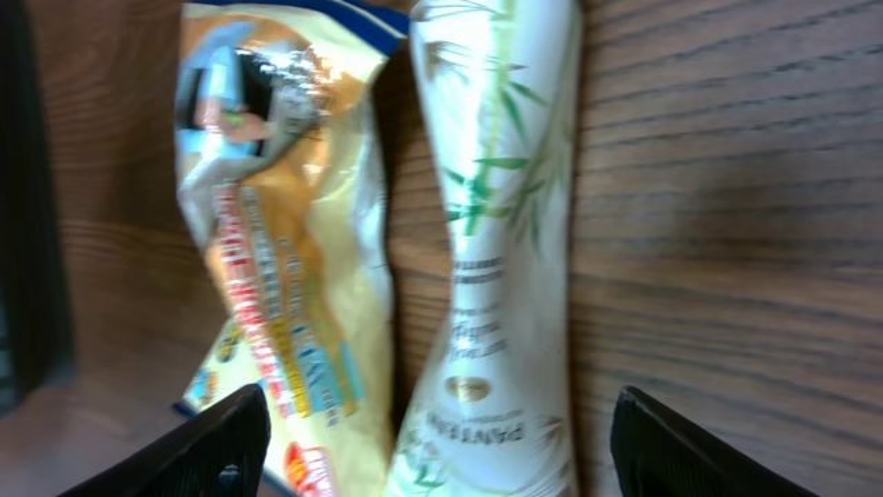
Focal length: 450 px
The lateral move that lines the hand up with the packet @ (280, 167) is 1.9 inches to the left.
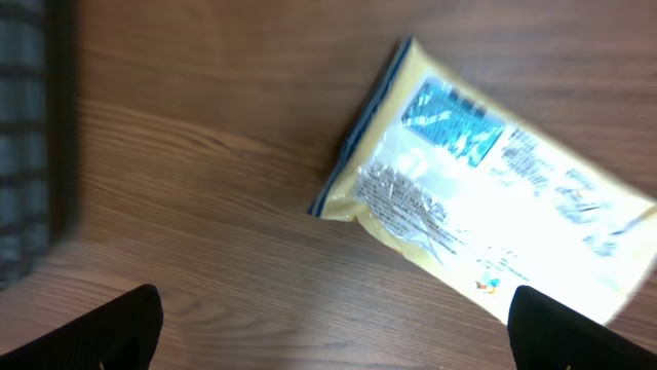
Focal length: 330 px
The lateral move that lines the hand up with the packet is 3.8 inches to the right.
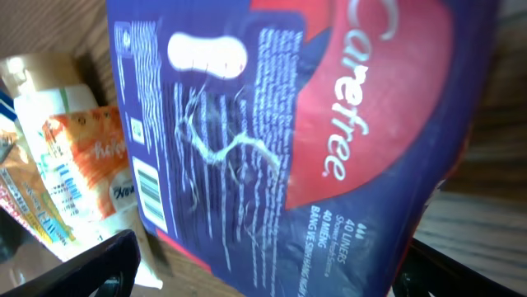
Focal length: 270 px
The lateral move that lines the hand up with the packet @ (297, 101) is 0.3 inches to the right.
